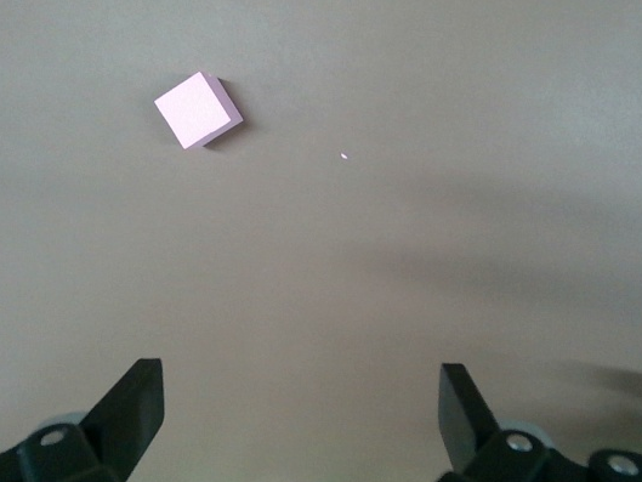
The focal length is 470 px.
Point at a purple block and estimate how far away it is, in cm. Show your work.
Pixel: (199, 112)
Edge pixels: (171, 127), (226, 93)
Size in the image = sqrt((226 - 171)^2 + (127 - 93)^2) = 65 px
Physical size: about 7.1 cm
Depth = focal length * physical size / size in the image = 470 * 7.1 / 65 = 51.3 cm
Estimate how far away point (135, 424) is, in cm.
12.9
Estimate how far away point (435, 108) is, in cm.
54.5
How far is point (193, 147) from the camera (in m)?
0.568
